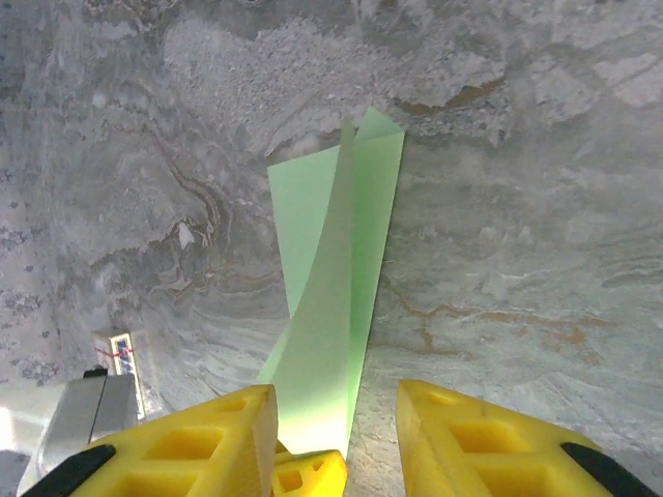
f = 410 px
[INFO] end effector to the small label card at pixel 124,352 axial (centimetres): 25
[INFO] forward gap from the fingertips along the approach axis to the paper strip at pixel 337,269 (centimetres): 9
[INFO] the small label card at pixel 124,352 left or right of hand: left
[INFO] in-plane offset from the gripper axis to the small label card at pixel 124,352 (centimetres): 20 left; 19 down
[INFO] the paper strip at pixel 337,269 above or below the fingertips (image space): above
